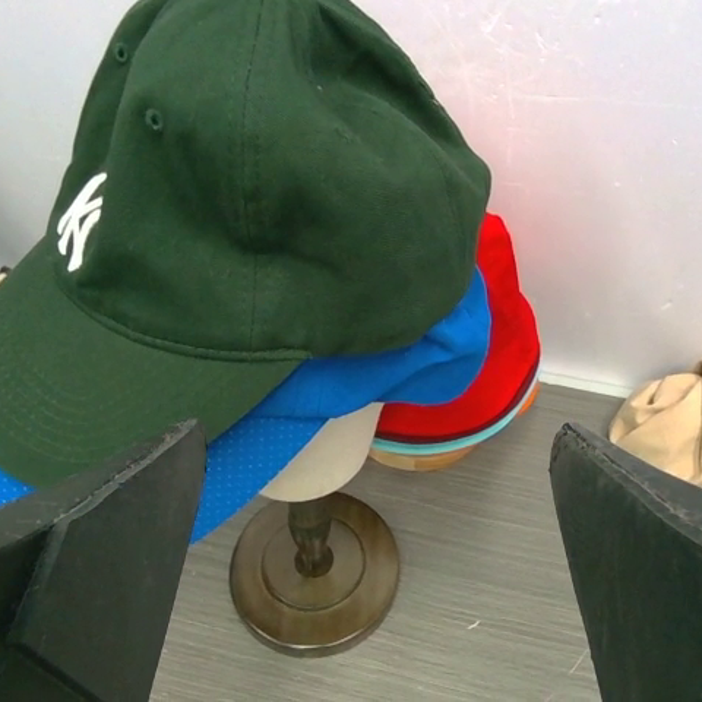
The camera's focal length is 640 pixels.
Suppose the red hat doesn't move. Would the blue cap near (421,373) have to travel farther from the camera or closer to the camera to reach it? Answer: Farther.
which direction should the gripper slide sideways so it gets farther from the blue cap near (421,373)? Answer: Left.
Is the hand placed to the left of the red hat? Answer: Yes.
